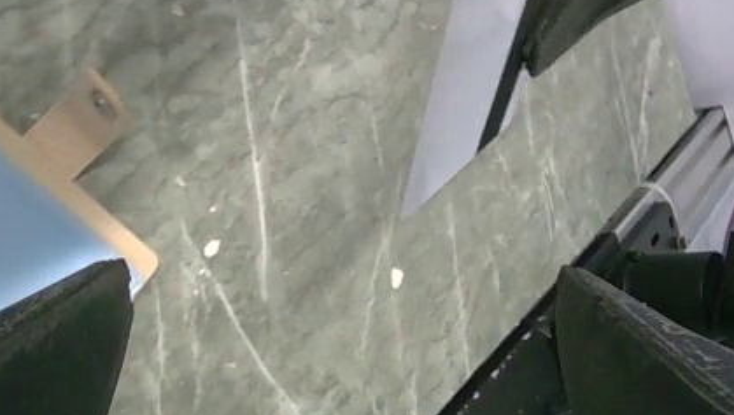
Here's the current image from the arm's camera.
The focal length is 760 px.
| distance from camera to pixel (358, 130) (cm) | 36.3 |
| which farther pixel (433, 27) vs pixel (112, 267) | pixel (433, 27) |
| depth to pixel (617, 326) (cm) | 11.1 |
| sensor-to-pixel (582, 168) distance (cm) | 51.5 |
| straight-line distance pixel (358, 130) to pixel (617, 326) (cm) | 26.1 |
